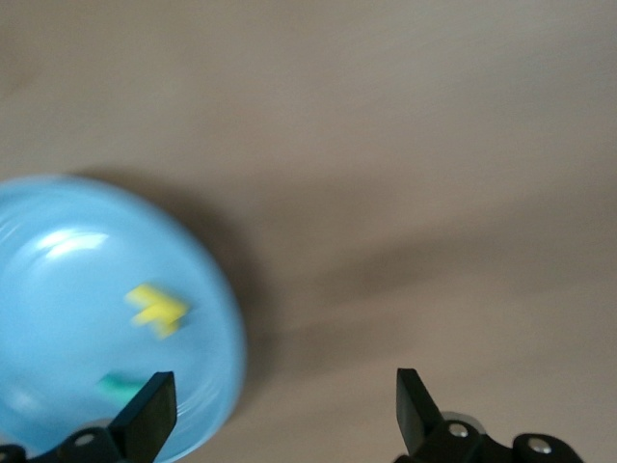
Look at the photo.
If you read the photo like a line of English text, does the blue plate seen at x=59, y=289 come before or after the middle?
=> Before
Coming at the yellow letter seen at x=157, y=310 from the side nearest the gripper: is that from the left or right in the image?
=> Right
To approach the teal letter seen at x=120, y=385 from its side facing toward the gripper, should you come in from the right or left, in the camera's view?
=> Right
